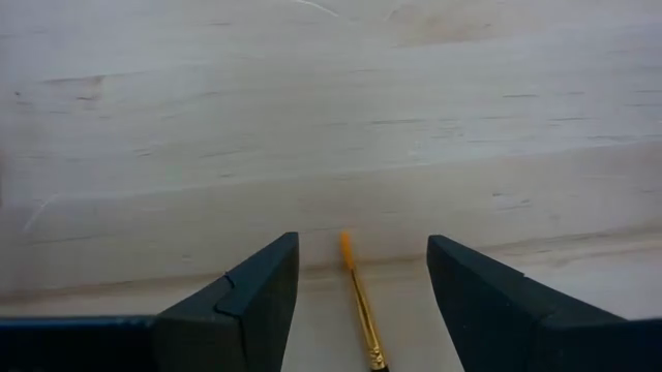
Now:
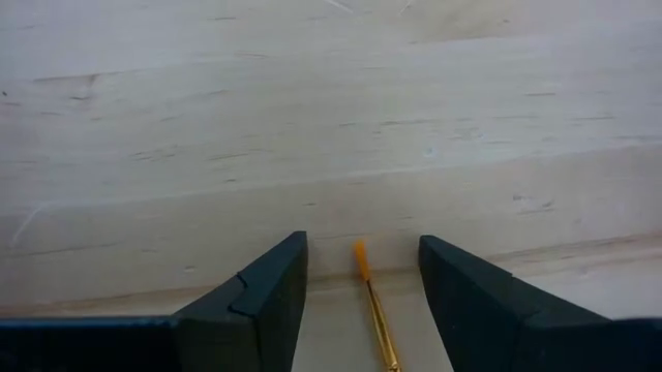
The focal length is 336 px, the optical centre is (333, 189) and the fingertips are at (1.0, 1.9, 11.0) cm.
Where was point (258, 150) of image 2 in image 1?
[251, 148]
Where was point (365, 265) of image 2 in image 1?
[350, 257]
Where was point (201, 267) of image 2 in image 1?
[198, 257]
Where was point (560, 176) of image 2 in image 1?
[537, 174]
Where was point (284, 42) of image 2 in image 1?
[277, 46]
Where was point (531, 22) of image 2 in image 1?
[512, 26]
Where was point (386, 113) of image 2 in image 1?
[374, 113]
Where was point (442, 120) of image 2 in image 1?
[426, 120]
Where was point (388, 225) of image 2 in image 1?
[373, 219]
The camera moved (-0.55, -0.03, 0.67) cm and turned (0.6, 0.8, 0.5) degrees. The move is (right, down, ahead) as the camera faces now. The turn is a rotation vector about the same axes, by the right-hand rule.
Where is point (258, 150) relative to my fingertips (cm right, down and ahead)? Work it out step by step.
In image 1: (251, 148)
Lens distortion: small
Corrected for the turn = (251, 148) rotated by (-0.6, -0.8, -0.5) degrees = (246, 152)
Disparity in x = 246 − 258 = -12 px
Pixels from centre = 246 − 333 = -87 px
Depth = (focal length × move right − pixels from centre × move ahead) ÷ disparity = (336 × (-0.55) − (-87) × 0.67) ÷ (-12) = (-184.8 − (-58.29)) ÷ (-12) = -126.51 ÷ (-12) = 10.5 cm
Right of the camera = (x − centre x) × depth ÷ focal length = (258 − 333) × 10.5 ÷ 336 = -2.3 cm
Down from the camera = (y − centre y) × depth ÷ focal length = (150 − 189) × 10.5 ÷ 336 = -1.2 cm
From the fingertips = (right, down, depth) − fingertips = (-2.3, -1.2, 10.5) − (1.0, 1.9, 11.0) = (-3.3, -3.1, -0.5) cm
Would closing now pinch that exact spot? no
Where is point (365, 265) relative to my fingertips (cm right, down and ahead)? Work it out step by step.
In image 1: (350, 257)
Lens distortion: small
Corrected for the turn = (350, 257) rotated by (-0.6, -0.8, -0.5) degrees = (346, 260)
Disparity in x = 346 − 365 = -19 px
Pixels from centre = 346 − 333 = 13 px
Depth = (focal length × move right − pixels from centre × move ahead) ÷ disparity = (336 × (-0.55) − 13 × 0.67) ÷ (-19) = (-184.8 − 8.71) ÷ (-19) = -193.51 ÷ (-19) = 10.2 cm
Right of the camera = (x − centre x) × depth ÷ focal length = (365 − 333) × 10.2 ÷ 336 = 1.0 cm
Down from the camera = (y − centre y) × depth ÷ focal length = (265 − 189) × 10.2 ÷ 336 = 2.3 cm
From the fingertips = (right, down, depth) − fingertips = (1.0, 2.3, 10.2) − (1.0, 1.9, 11.0) = (0.0, 0.4, -0.8) cm
Would closing now pinch that exact spot? yes
